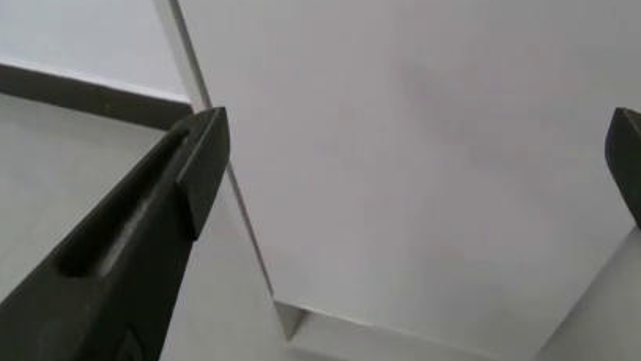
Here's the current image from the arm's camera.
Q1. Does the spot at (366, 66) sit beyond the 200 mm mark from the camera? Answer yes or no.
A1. yes

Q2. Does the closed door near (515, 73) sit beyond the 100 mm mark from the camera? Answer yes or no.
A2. yes

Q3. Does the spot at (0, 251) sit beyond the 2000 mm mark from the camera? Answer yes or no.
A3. no

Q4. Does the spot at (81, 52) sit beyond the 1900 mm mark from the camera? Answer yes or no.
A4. no

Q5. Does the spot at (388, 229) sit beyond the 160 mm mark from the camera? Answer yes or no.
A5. yes

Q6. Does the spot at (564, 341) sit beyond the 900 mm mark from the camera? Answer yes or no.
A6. no

